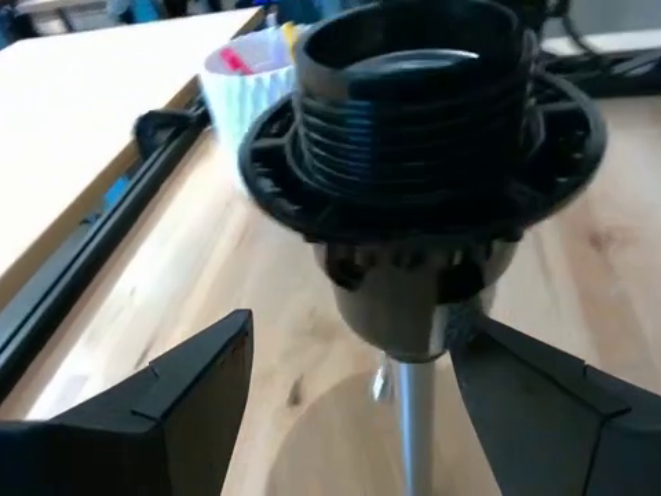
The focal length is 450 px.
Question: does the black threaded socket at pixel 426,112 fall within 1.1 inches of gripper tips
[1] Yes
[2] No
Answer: [2] No

